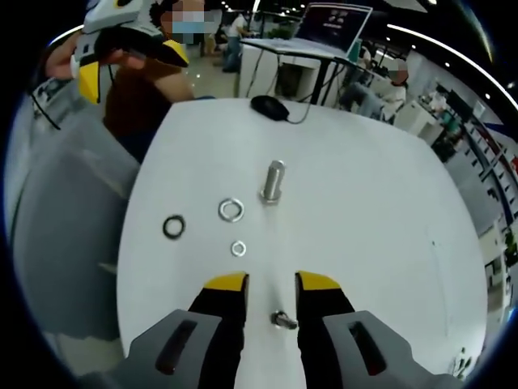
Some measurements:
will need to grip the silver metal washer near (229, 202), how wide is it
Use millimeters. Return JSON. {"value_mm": 34}
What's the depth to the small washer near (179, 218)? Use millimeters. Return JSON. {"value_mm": 211}
